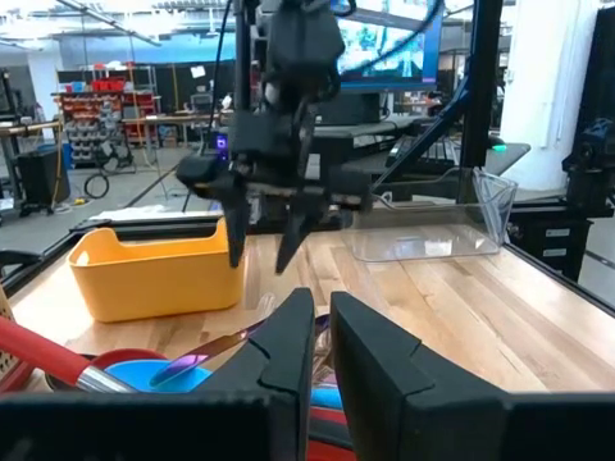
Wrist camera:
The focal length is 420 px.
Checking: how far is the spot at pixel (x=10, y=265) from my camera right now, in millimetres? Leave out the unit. 575
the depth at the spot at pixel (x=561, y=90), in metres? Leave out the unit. 3.469
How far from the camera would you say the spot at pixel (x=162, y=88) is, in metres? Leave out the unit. 4.366
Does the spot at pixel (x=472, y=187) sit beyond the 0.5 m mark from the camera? Yes.
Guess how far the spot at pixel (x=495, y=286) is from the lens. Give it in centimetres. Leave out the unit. 58.6
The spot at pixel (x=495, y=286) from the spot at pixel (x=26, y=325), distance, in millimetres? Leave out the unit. 604
